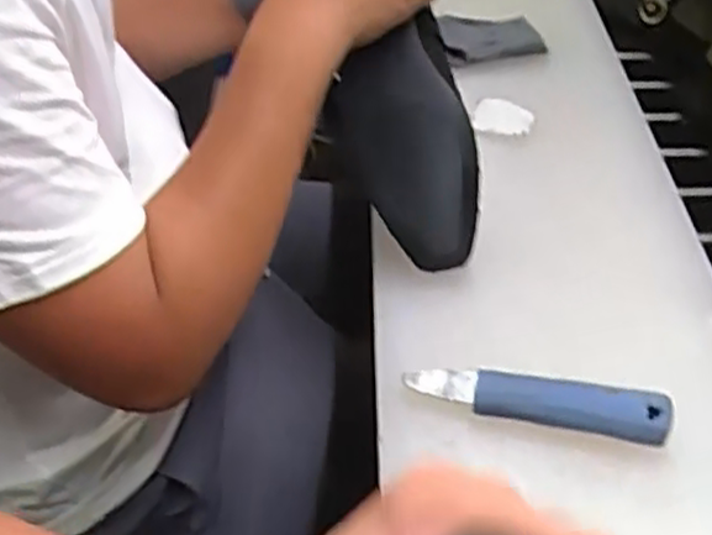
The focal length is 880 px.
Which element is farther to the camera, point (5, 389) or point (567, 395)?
point (5, 389)

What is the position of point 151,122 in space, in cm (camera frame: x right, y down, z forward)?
(-17.0, -12.0, 73.7)

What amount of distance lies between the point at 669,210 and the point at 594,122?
0.333 feet

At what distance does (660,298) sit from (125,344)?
1.345 ft

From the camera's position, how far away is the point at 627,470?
506mm

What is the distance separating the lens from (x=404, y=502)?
221mm

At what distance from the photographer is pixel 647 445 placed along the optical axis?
50.5cm

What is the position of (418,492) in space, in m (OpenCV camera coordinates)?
(0.016, 0.056, 0.220)

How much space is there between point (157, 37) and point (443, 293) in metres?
0.434

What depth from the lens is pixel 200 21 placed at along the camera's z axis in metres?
0.812

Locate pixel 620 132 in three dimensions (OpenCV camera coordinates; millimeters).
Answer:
(237, -121, 780)

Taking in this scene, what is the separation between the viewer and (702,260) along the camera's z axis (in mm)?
711

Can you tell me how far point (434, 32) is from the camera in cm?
67.6

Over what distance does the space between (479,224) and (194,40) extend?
1.236 feet

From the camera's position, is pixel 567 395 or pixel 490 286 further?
pixel 490 286

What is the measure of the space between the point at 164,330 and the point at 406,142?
241 mm

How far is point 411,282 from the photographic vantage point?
63.2 centimetres

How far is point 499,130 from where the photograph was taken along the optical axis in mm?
752

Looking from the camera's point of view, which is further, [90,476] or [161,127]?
[161,127]

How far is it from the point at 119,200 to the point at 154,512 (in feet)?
1.013

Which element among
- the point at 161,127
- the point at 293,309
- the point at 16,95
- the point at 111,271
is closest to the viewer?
the point at 16,95

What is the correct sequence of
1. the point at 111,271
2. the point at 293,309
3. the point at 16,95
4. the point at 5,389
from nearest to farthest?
the point at 16,95
the point at 111,271
the point at 5,389
the point at 293,309

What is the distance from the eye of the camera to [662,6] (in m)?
0.941
